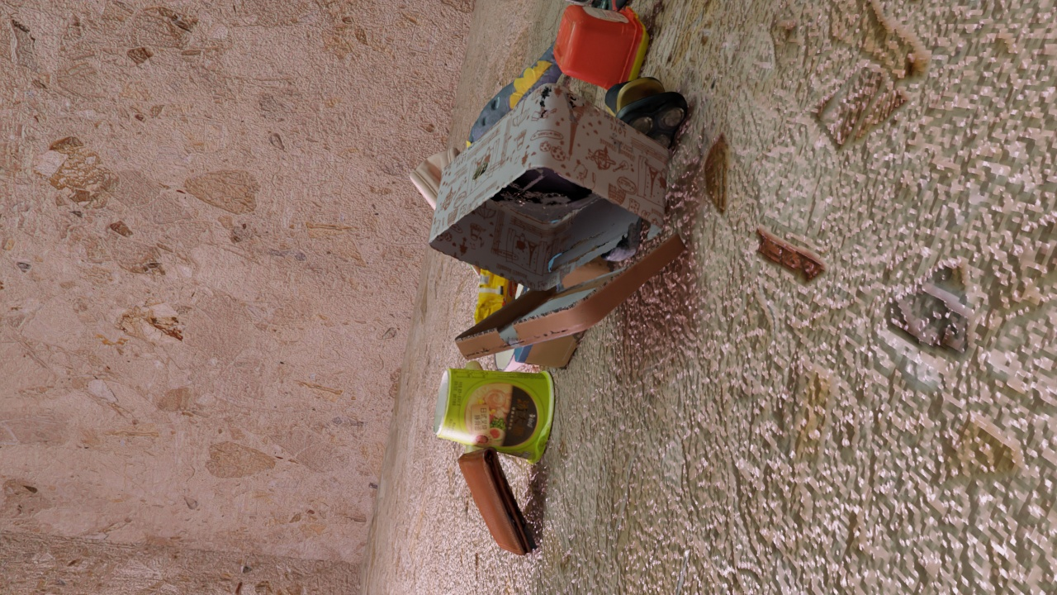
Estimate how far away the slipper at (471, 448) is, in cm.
115.0
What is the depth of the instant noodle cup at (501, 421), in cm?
89.0
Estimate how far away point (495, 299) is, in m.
0.88
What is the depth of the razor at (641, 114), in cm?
69.0
